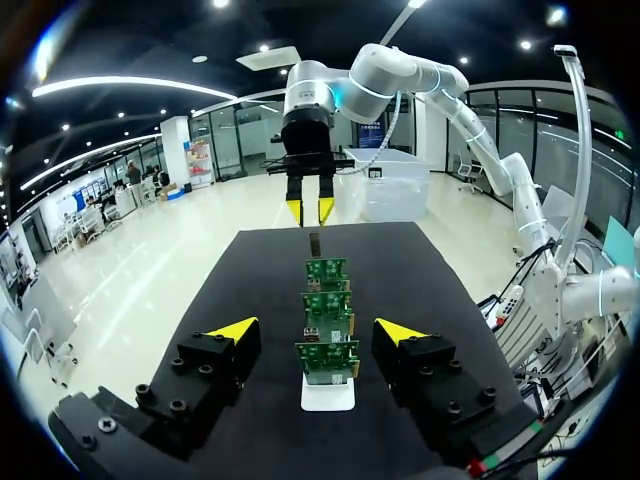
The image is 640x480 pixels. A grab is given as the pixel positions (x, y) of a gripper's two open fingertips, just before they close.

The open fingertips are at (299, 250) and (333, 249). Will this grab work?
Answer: Yes

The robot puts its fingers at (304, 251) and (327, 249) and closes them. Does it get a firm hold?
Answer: Yes

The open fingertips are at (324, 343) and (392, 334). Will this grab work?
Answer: No

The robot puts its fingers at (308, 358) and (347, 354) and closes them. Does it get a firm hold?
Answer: No

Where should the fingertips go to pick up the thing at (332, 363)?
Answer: [[291, 353], [365, 351]]

